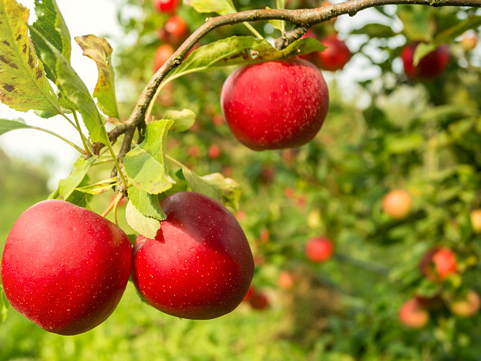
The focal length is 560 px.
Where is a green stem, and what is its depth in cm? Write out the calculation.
Position in the image: (62, 138)
Opposite edges: (30, 126), (87, 153)
Apparent size = √((87 − 30)² + (153 − 126)²) = 63 px
Real size ≈ 3.9 cm
Distance from the camera = focal length × real size ÷ apparent size = 560 × 3.9 ÷ 63 = 34.7 cm
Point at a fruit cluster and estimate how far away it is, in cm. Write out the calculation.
Position in the image: (103, 260)
Opposite edges: (1, 270), (252, 258)
Apparent size = √((252 − 1)² + (270 − 258)²) = 251 px
Real size ≈ 14.5 cm
Distance from the camera = focal length × real size ÷ apparent size = 560 × 14.5 ÷ 251 = 32.4 cm
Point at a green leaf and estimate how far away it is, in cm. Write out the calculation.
Position in the image: (240, 54)
Opposite edges: (171, 71), (324, 46)
Apparent size = √((324 − 171)² + (71 − 46)²) = 155 px
Real size ≈ 9.7 cm
Distance from the camera = focal length × real size ÷ apparent size = 560 × 9.7 ÷ 155 = 35.0 cm
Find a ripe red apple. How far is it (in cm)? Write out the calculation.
Position in the image: (65, 266)
Opposite edges: (30, 207), (98, 323)
Apparent size = √((98 − 30)² + (323 − 207)²) = 134 px
Real size ≈ 7.5 cm
Distance from the camera = focal length × real size ÷ apparent size = 560 × 7.5 ÷ 134 = 31.3 cm
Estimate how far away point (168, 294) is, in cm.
32.4
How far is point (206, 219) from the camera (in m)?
0.330
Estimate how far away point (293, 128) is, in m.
0.370
